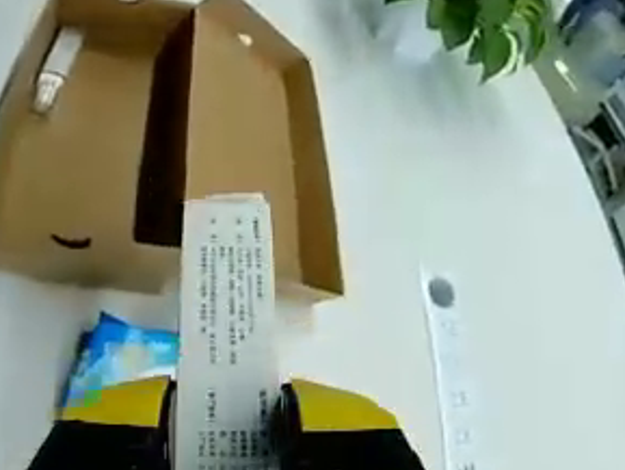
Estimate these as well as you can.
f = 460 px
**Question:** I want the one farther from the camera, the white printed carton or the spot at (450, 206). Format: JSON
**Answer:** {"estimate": "spot at (450, 206)"}

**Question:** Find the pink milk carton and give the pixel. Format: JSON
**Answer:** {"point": null}

